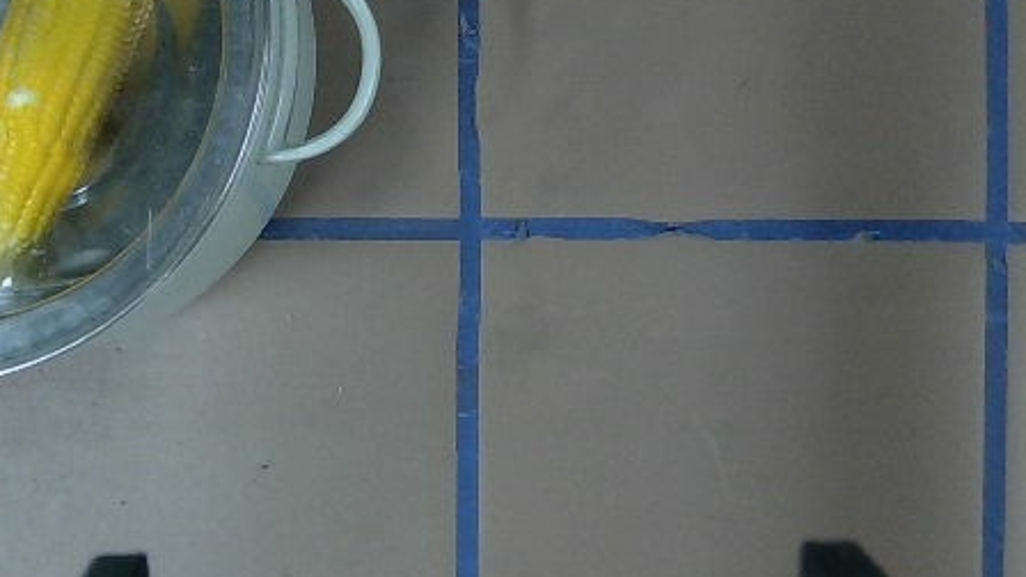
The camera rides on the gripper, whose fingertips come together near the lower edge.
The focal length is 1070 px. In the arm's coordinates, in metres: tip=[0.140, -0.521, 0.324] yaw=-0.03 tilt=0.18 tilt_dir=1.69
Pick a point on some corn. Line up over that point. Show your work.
Corn: at (81, 8)
Going straight down, the gripper lands at: (440, 359)
Offset right in the image ≈ -0.130 m
Offset up in the image ≈ 0.143 m
Image right, in the arm's axes = (cos(yaw), sin(yaw)) = (cos(-0.03), sin(-0.03)) = (1.000, -0.030)
Image up, in the arm's axes = (-sin(yaw), cos(yaw)) = (0.030, 1.000)
Move = offset right × image right + offset up × image up = -0.130 × (1.000, -0.030) + 0.143 × (0.030, 1.000) = (-0.126, 0.147) m
New position = tip + move = (0.140, -0.521) + (-0.126, 0.147) = (0.014, -0.374) m
Length of the move = √((-0.126)² + 0.147²) = 0.194 m
Lined up before the move (within 0.02 m)? 0.194 ≥ 0.02, so no
